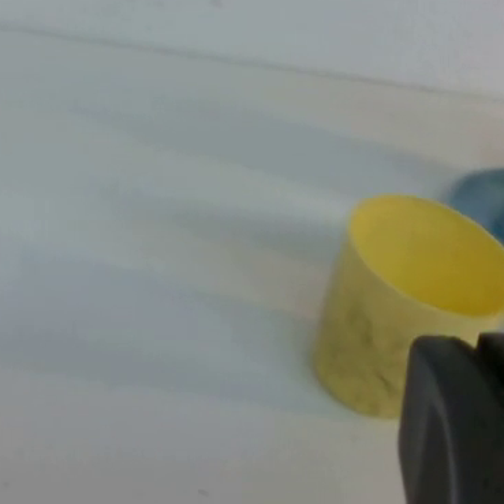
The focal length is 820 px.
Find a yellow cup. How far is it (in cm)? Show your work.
Pixel: (420, 271)
Endpoints: (314, 365), (477, 224)
Apparent size = √((477 − 314)² + (365 − 224)²) = 216 px
True size ≈ 10.6 cm
Distance = focal length × true size / apparent size = 820 × 10.6 / 216 = 40.2 cm
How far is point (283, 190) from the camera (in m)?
0.549
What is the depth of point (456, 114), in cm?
68.8
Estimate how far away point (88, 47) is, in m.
0.642
